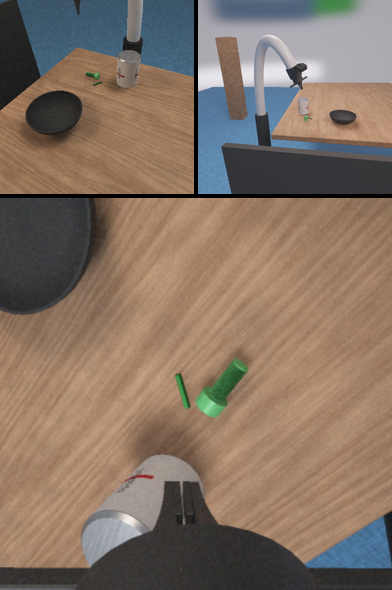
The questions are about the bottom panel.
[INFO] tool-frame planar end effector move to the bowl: left 5.4 inches, up 2.8 inches
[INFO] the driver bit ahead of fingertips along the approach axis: 8.8 inches
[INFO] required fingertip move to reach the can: left 1.0 inches, down 4.4 inches, forward 5.6 inches
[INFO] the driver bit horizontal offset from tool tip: right 0.6 inches
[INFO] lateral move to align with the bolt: right 1.9 inches
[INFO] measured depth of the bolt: 13.2 inches
